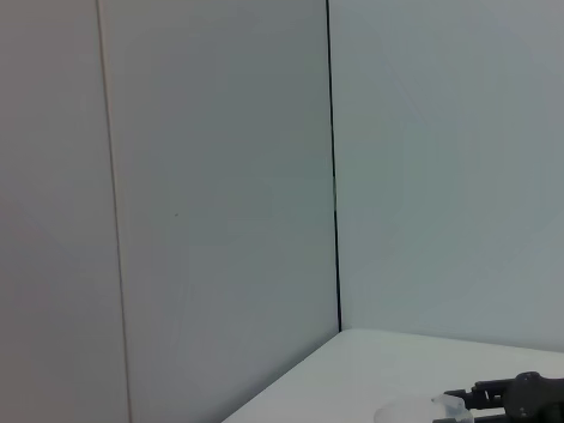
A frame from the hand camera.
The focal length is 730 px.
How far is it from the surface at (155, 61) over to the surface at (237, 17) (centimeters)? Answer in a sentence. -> The surface at (155, 61) and the surface at (237, 17) are 13.2cm apart.
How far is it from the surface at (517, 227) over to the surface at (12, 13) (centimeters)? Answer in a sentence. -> The surface at (517, 227) and the surface at (12, 13) are 58.5cm apart.
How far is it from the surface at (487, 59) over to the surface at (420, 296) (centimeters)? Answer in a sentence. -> The surface at (487, 59) and the surface at (420, 296) are 29.7cm apart.
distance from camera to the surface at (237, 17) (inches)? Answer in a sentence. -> From the lens, the surface at (237, 17) is about 27.5in away.
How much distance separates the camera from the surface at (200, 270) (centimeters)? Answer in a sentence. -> The distance between the lens and the surface at (200, 270) is 67.9cm.
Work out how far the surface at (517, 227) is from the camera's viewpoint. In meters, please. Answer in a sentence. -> The camera sees the surface at (517, 227) at a depth of 0.830m.
